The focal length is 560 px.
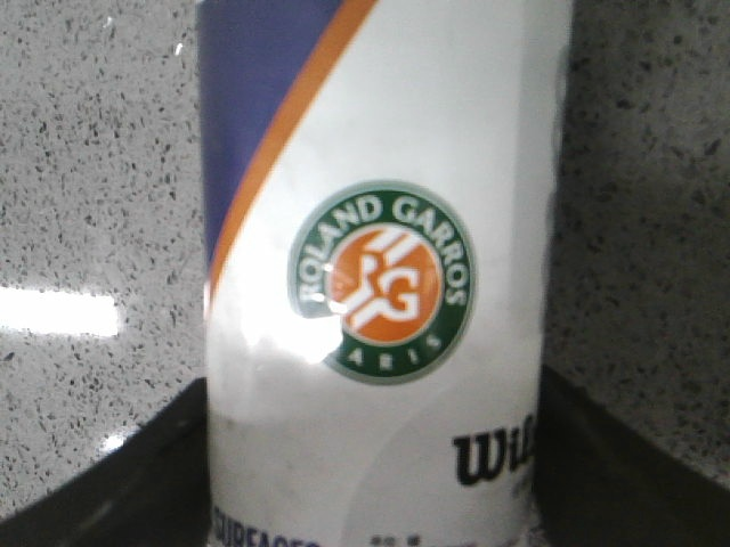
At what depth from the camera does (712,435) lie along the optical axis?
0.452 ft

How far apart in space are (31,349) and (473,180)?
0.635 feet

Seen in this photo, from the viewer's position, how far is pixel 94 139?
19.2 centimetres

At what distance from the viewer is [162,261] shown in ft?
0.615

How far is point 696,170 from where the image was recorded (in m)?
0.134

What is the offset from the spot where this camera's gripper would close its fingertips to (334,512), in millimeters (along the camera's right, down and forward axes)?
(-7, 8, -27)

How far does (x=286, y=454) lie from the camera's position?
90 mm

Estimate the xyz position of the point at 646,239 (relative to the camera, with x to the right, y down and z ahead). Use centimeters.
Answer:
(7.0, -0.5, 13.8)

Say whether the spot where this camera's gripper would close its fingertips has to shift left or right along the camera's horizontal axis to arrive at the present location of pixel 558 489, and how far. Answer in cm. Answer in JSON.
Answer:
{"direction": "right", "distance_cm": 2.6}

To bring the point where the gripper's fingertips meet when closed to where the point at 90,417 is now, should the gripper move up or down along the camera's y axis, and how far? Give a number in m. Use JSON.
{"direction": "down", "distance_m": 0.025}

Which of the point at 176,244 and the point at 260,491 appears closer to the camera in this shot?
the point at 260,491

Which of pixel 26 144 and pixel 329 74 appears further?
pixel 26 144

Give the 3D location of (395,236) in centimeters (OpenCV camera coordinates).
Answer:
(0.5, -0.4, 8.5)

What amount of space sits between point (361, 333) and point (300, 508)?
1.19 inches

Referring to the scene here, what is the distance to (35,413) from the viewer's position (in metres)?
0.214

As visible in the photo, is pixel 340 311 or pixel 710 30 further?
pixel 710 30

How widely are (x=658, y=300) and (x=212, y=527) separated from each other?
0.370 ft

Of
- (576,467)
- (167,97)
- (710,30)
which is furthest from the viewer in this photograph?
(167,97)

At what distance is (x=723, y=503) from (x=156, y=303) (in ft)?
0.548

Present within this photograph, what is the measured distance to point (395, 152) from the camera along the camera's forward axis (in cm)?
8.3

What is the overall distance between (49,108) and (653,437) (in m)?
0.213

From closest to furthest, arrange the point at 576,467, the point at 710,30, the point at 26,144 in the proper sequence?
1. the point at 576,467
2. the point at 710,30
3. the point at 26,144

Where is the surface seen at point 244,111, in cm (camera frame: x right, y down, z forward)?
(-1.8, -2.3, 8.8)

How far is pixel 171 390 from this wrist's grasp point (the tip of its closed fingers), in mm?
102

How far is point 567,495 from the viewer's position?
0.079 meters

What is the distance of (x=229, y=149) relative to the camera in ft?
0.297

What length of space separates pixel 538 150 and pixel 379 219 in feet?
0.097
